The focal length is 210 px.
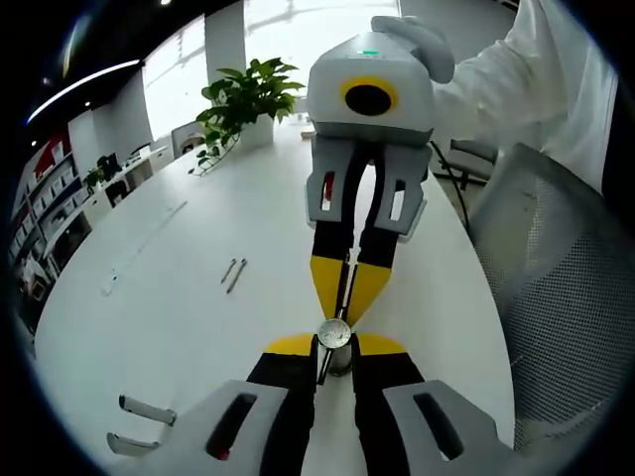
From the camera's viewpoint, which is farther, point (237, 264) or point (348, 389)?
point (237, 264)

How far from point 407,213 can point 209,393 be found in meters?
0.216

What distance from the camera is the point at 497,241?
21.9 cm

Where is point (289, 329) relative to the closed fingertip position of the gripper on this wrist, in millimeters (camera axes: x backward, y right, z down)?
(-65, -42, 22)

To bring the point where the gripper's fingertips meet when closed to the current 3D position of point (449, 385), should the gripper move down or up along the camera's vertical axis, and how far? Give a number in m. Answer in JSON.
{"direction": "down", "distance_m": 0.062}

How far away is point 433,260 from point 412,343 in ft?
0.372

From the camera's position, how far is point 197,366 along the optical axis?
5.73 inches

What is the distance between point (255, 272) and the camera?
23.8cm

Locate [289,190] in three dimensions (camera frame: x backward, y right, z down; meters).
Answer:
(-0.393, -0.081, -0.100)

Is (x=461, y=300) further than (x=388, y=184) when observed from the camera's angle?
Yes

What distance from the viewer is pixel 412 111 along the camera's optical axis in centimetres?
8.7

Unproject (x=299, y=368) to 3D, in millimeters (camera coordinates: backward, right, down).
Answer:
(-75, -13, 52)

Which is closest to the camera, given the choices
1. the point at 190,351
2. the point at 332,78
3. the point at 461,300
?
the point at 332,78

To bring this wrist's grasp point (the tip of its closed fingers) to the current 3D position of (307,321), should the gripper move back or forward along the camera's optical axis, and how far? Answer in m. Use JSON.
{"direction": "forward", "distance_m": 0.072}

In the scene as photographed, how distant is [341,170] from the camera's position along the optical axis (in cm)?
13.0

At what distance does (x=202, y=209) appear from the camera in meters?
0.370

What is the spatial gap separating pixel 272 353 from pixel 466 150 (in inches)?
83.33

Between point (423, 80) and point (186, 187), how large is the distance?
63.1 centimetres

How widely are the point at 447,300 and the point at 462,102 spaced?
7.86 inches

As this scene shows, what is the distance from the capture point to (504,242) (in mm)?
208

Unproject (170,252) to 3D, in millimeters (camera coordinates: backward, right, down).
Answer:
(-276, -269, 16)

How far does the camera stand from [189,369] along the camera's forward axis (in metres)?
0.141

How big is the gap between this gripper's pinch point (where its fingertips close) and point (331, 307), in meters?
0.021

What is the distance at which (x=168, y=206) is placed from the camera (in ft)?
1.350

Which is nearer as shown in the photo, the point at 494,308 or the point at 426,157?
the point at 426,157

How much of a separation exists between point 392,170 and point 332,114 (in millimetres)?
51

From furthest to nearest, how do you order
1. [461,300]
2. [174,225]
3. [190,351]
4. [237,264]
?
[174,225], [237,264], [461,300], [190,351]
